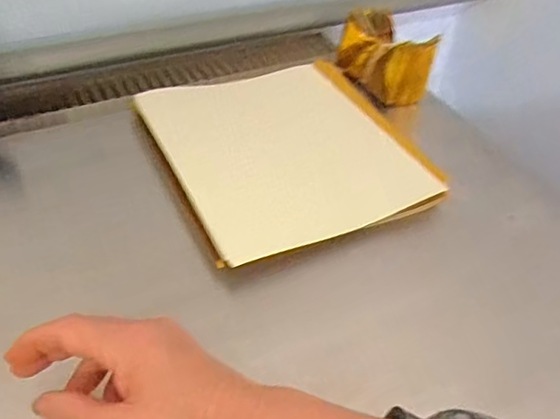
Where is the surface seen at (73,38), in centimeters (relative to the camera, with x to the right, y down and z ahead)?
(-24.1, -20.0, 64.4)

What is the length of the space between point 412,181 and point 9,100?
43.0cm

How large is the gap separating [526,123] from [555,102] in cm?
6.9

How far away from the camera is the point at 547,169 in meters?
0.905

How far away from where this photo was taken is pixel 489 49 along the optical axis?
0.882 meters

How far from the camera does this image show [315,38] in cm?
74.3

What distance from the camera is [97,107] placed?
0.622 meters

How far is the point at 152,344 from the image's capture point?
299 millimetres

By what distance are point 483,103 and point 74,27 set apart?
0.654 metres

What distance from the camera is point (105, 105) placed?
0.624m

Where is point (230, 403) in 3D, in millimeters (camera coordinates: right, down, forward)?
(-26, 103, 292)

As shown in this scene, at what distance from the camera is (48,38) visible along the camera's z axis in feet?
2.060

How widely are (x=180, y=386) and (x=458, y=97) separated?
0.821m

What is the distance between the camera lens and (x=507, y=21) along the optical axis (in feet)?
2.725

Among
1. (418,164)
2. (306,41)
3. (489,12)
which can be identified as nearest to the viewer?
(418,164)

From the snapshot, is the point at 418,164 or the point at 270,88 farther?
the point at 270,88

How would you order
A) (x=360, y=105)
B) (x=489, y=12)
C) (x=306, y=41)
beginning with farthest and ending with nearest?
(x=489, y=12)
(x=306, y=41)
(x=360, y=105)

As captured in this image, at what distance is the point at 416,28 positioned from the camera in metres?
0.956

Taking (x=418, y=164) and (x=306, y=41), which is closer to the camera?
(x=418, y=164)

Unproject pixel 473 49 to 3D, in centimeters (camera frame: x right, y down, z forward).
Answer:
(31.7, -26.2, 90.5)

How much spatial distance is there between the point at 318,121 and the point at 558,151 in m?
0.496

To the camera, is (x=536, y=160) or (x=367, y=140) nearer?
(x=367, y=140)

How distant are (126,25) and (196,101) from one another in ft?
0.550
